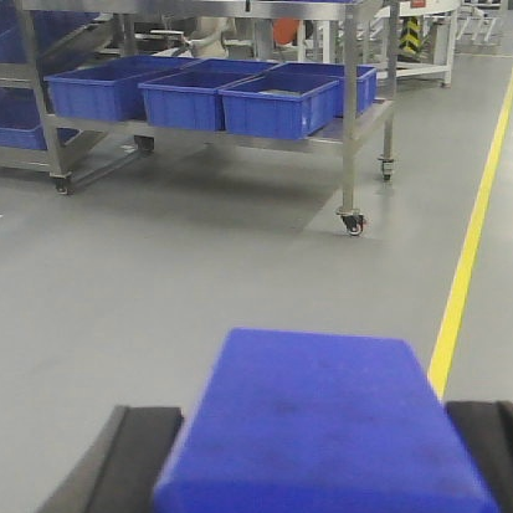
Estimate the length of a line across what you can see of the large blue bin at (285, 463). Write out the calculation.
Actual size ≈ 4.0 cm
Opposite edges: (167, 463), (472, 463)
Size in pixels = 472 - 167 = 305 px
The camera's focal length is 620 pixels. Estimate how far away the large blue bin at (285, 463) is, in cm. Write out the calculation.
Depth = focal length × actual size / size in pixels = 620 × 4.0 / 305 = 8.1 cm
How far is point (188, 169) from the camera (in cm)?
311.3
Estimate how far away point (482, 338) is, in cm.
180.6
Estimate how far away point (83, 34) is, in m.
2.932
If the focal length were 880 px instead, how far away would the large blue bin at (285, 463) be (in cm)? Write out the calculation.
Depth = focal length × actual size / size in pixels = 880 × 4.0 / 305 = 11.5 cm
